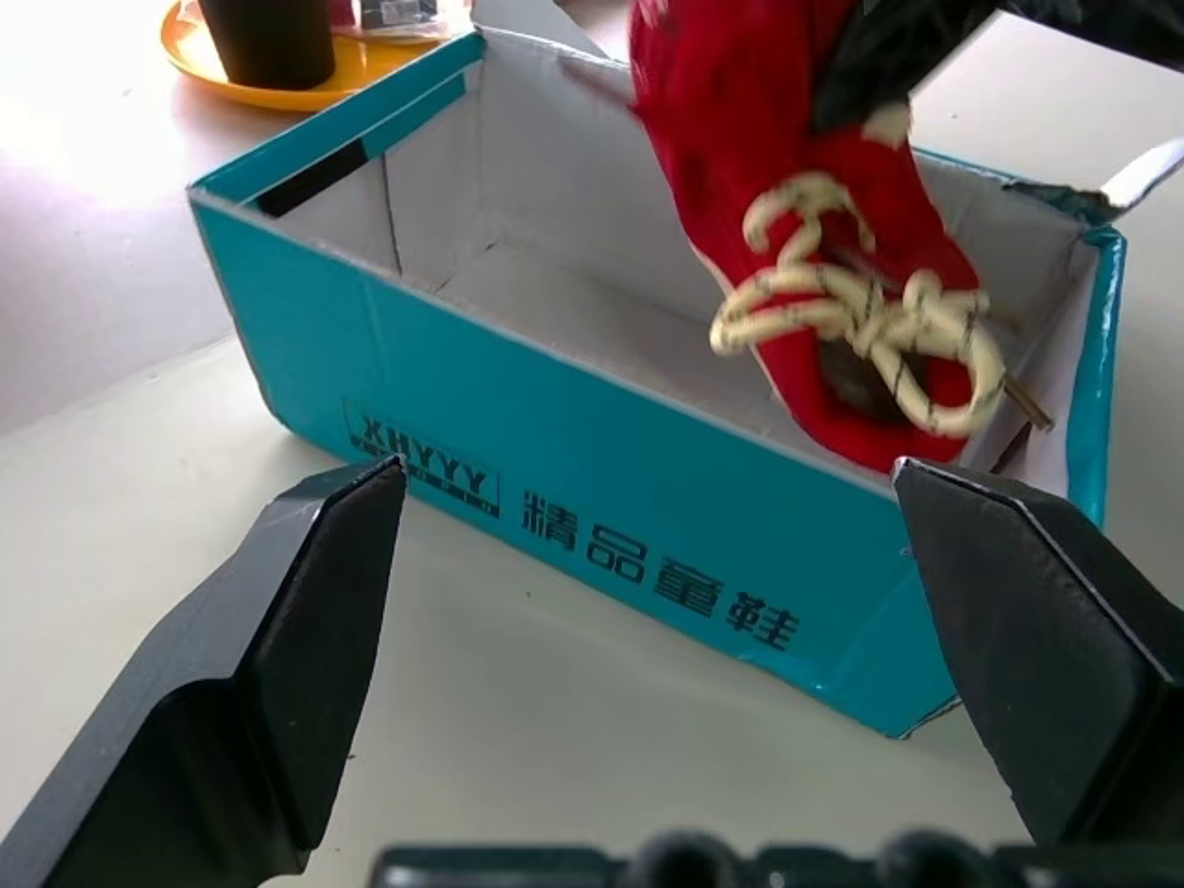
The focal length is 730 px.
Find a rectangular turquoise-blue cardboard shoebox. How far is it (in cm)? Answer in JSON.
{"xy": [467, 287], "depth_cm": 29.5}
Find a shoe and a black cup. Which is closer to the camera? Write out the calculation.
Shoe: at (824, 241), depth ≈ 18.6 cm
Black cup: at (272, 45), depth ≈ 35.2 cm
Compare the depths: 18.6 < 35.2
Closer: shoe
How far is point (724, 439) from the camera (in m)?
0.145
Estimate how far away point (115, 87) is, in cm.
39.1
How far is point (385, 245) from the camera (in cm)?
25.7
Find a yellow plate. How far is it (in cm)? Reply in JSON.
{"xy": [198, 60], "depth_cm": 39.1}
